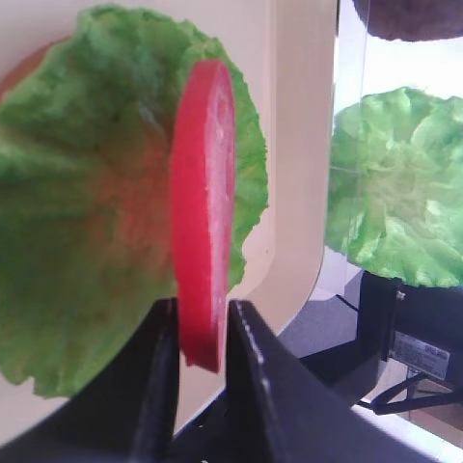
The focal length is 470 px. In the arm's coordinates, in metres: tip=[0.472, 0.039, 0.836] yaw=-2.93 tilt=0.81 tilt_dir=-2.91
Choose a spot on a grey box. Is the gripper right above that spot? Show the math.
Grey box: pixel (432, 345)
Spot straight below the gripper: (118, 274)
Offset right in the picture ≈ 0.336 m
Offset up in the picture ≈ -0.202 m
Picture right, in the arm's axes = (cos(yaw), sin(yaw)) = (cos(-2.93), sin(-2.93)) = (-0.978, -0.210)
Picture up, in the arm's axes = (-sin(yaw), cos(yaw)) = (0.210, -0.978)
Move = offset right · picture right + offset up · picture up = 0.336 · (-0.978, -0.210) + (-0.202) · (0.210, -0.978) = (-0.371, 0.127) m
Target = tip + move = (0.472, 0.039) + (-0.371, 0.127) = (0.101, 0.166) m
Distance to move = √((-0.371)² + 0.127²) = 0.392 m
Lined up (within 0.02 m)? 0.392 ≥ 0.02, so no
